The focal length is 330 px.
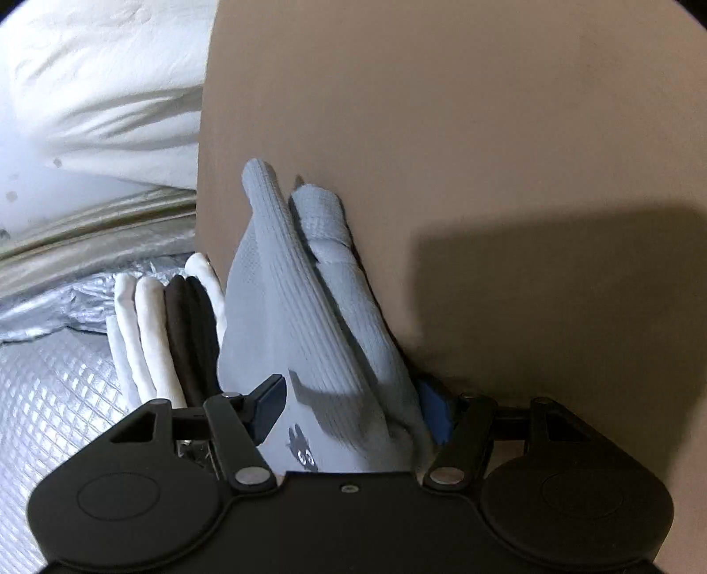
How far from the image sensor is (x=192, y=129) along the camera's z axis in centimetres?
72.1

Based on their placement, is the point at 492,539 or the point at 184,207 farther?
the point at 184,207

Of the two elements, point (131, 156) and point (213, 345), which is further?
point (131, 156)

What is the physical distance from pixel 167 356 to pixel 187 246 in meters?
0.894

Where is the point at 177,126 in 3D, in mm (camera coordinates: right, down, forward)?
(-463, -487, 693)

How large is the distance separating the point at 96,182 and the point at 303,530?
5.137 feet

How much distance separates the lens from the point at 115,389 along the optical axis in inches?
32.71

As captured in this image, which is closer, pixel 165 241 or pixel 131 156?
pixel 131 156

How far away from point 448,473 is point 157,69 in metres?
0.846

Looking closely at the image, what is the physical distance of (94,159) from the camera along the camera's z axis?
67.4 cm

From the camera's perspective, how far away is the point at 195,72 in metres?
0.529

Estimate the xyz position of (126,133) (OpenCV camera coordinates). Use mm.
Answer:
(-592, -464, 624)

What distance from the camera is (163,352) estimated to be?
437mm

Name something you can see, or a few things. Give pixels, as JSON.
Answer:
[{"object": "table", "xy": [486, 154]}]

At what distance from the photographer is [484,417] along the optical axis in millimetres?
82

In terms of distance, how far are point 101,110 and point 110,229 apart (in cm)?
66.9

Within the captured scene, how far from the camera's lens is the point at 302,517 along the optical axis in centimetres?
4.7

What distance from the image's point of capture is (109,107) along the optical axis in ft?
1.725
